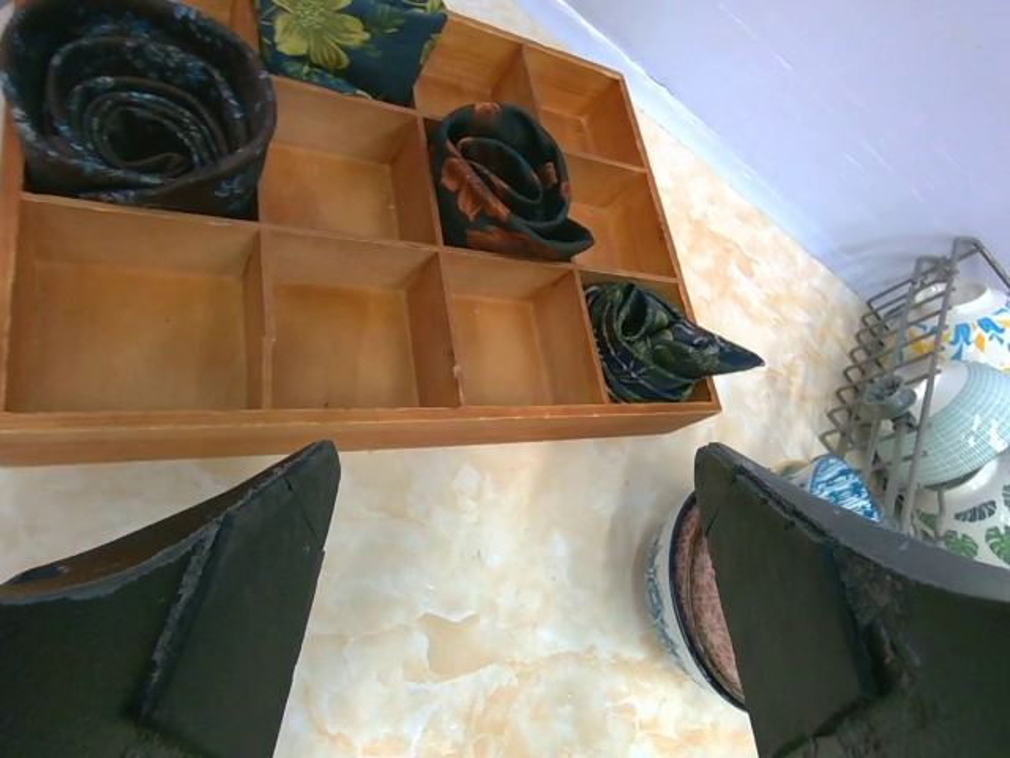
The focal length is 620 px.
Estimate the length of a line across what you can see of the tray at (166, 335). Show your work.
Actual size ≈ 17.7 cm
Edge pixels: (341, 96), (360, 447)
Size in the image = √((360 − 341)² + (447 − 96)²) = 352 px
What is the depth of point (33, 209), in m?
0.220
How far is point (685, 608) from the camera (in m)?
0.289
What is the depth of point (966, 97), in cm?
48.9
